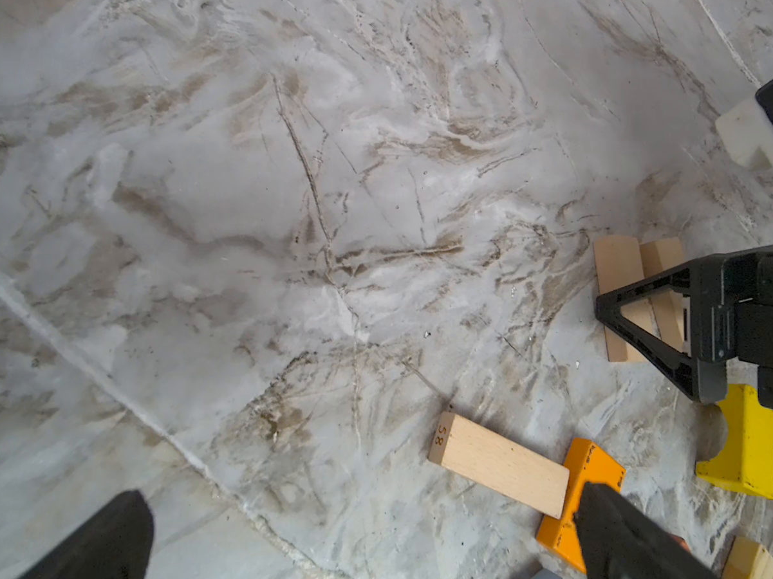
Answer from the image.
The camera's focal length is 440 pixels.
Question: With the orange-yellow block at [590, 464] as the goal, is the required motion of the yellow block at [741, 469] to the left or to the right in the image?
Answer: left

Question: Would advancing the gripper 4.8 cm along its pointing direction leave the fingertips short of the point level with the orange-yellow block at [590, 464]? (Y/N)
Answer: Y

